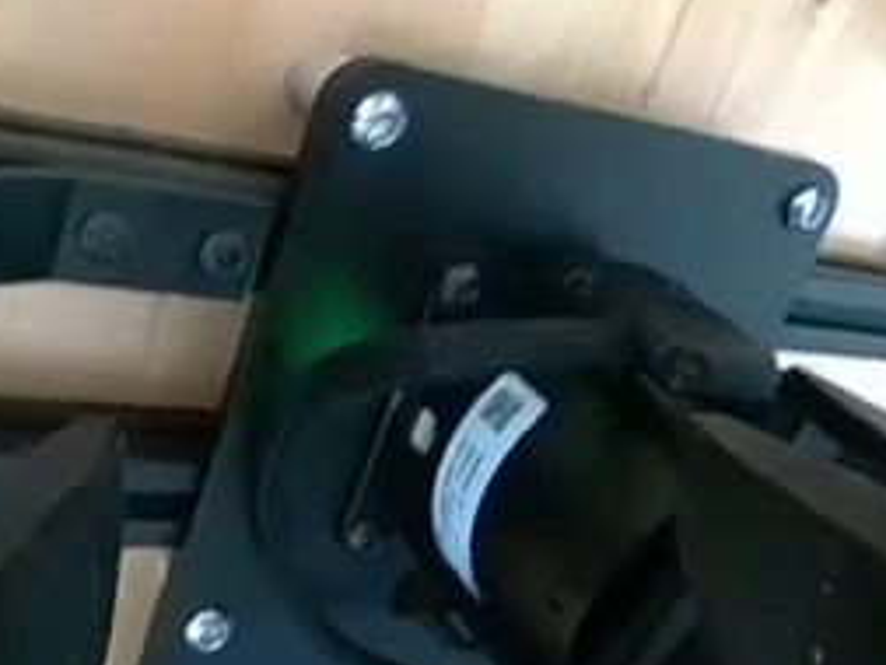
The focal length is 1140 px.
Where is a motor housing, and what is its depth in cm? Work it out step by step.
Position in the image: (495, 435)
Edge pixels: (469, 390), (629, 603)
Size in the image = √((629 - 469)² + (603 - 390)²) = 266 px
Real size ≈ 4.4 cm
Depth = focal length · real size / size in the image = 1140 · 4.4 / 266 = 18.9 cm
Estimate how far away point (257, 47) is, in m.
0.198
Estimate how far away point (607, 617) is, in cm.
16.5
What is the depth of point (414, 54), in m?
0.212
